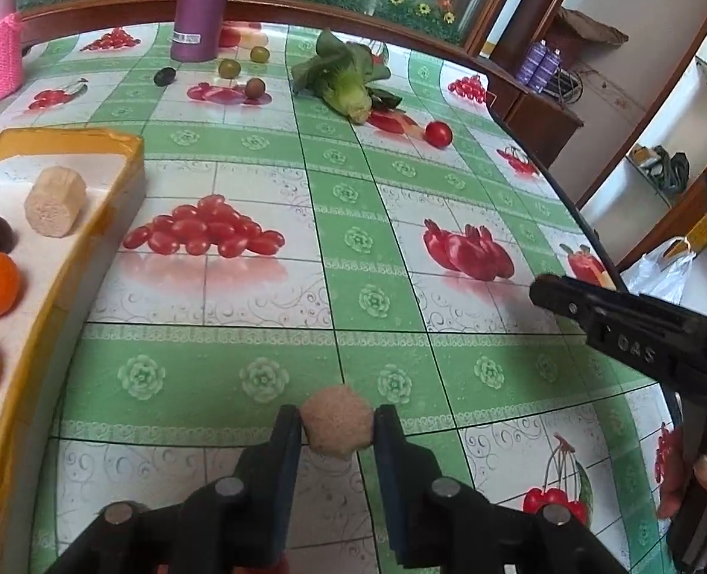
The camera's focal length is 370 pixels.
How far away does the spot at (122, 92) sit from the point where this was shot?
around 286 mm
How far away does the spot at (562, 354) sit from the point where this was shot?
around 250 mm
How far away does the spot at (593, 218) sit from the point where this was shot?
around 1218 mm
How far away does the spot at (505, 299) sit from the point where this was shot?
around 264 mm
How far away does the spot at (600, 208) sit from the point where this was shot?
around 1175 mm
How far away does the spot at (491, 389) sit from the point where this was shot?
around 206 mm
